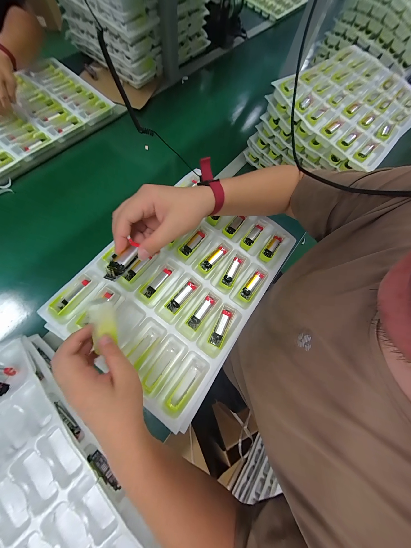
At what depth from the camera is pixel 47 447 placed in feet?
0.914

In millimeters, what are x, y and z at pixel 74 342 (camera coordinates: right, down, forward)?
(-154, 80, 206)

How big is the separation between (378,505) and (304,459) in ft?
0.212

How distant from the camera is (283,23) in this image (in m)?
1.028

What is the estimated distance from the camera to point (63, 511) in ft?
0.877

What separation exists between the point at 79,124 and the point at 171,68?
471 mm

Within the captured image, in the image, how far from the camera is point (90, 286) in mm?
337

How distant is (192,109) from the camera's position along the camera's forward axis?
39.03 inches

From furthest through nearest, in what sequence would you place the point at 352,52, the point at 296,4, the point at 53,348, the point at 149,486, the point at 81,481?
the point at 296,4 → the point at 352,52 → the point at 53,348 → the point at 81,481 → the point at 149,486

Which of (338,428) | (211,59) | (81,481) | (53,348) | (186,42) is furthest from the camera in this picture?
(211,59)

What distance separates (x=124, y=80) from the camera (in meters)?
0.660

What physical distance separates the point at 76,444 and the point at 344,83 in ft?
3.474

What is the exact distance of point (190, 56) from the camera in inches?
30.05

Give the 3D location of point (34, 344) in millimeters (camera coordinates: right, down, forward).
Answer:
(-350, 145, 359)

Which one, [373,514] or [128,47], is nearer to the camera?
[373,514]

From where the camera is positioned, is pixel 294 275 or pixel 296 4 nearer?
pixel 294 275

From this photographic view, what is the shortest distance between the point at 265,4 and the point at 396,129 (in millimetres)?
1314

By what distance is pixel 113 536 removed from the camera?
249 millimetres

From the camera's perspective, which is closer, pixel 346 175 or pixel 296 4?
pixel 346 175

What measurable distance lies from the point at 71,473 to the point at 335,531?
357 mm

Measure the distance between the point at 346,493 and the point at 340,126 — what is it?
0.662m

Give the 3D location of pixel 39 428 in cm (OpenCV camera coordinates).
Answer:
(-26.7, 25.0, 28.2)

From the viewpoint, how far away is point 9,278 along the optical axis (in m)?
0.445
